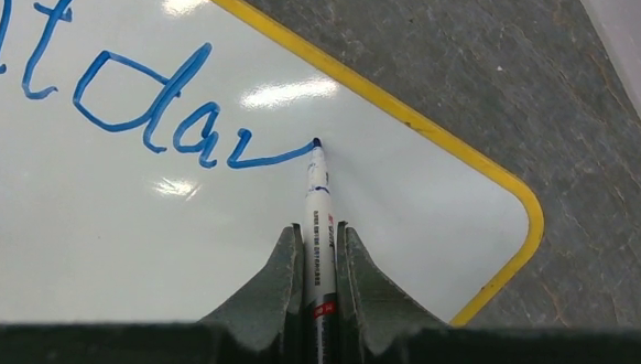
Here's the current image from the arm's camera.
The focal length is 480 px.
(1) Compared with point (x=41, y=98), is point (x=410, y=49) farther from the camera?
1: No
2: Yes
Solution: 2: Yes
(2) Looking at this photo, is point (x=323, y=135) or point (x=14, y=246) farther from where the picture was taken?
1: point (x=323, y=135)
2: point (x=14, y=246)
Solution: 2: point (x=14, y=246)
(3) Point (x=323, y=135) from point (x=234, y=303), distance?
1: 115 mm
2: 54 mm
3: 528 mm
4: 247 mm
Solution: 1: 115 mm
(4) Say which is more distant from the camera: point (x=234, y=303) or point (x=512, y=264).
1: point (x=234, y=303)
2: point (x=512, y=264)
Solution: 2: point (x=512, y=264)
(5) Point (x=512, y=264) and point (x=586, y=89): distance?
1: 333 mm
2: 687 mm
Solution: 1: 333 mm
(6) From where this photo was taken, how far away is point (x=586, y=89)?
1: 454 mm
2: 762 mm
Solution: 1: 454 mm
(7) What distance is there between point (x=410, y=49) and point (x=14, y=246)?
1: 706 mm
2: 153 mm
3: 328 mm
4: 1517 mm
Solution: 3: 328 mm
